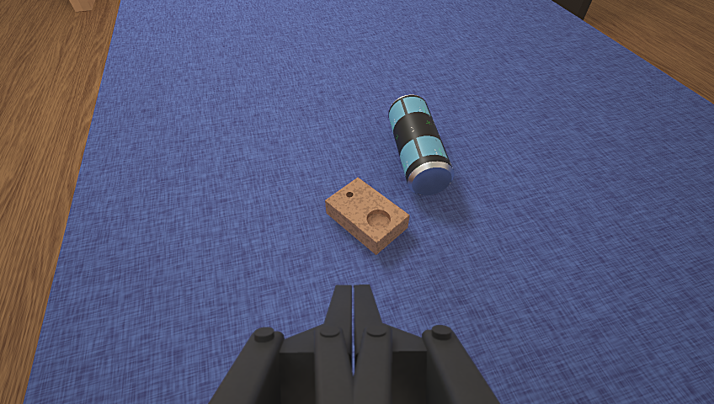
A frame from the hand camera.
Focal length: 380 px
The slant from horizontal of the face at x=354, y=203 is 0°.
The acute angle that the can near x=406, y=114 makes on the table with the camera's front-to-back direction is 7°.
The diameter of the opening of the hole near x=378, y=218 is 2.5 cm.
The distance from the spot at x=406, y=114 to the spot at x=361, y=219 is 15.5 cm.
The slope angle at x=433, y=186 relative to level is 90°.
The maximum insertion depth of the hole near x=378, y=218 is 0.7 cm.
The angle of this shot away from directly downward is 41°.
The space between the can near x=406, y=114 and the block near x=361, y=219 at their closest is 3.2 cm.
